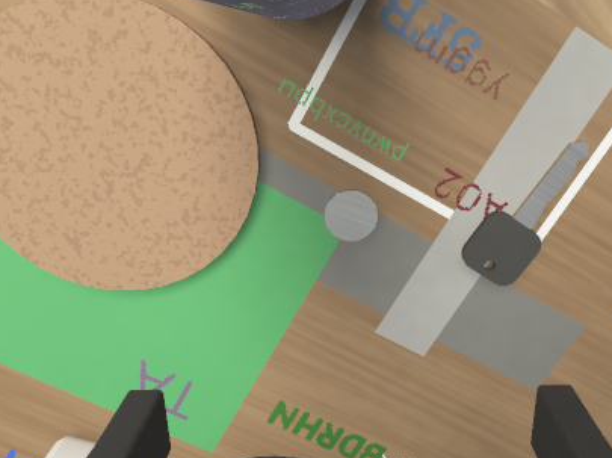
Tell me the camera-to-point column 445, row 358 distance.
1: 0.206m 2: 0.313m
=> 1
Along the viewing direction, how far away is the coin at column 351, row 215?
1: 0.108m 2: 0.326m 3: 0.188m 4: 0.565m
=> 3
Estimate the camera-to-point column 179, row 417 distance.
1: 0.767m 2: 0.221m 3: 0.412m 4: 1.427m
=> 2
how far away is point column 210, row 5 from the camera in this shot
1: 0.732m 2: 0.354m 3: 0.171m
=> 3
